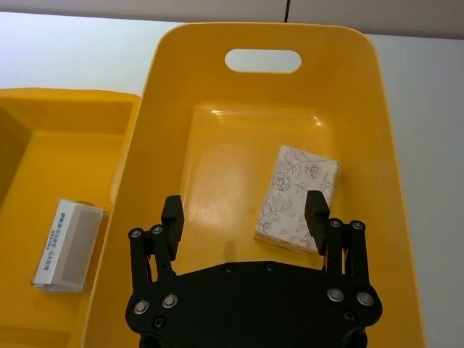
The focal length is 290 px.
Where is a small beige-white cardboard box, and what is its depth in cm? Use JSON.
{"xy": [300, 172], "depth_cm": 29.8}
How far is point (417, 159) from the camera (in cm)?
33.1
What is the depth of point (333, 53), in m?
0.273
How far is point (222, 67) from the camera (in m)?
0.306
